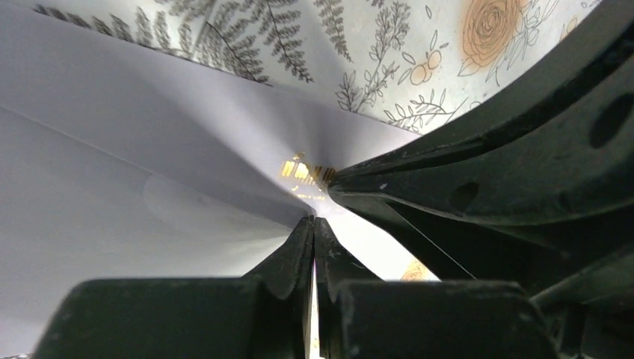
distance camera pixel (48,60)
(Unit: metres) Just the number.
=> 0.079
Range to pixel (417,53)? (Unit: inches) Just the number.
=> 5.5
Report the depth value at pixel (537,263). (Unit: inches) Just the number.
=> 3.1
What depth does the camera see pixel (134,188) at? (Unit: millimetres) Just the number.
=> 104
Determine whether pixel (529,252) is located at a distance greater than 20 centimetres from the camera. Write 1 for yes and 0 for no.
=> 0
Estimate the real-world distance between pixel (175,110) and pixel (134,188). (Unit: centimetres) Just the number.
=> 3.0
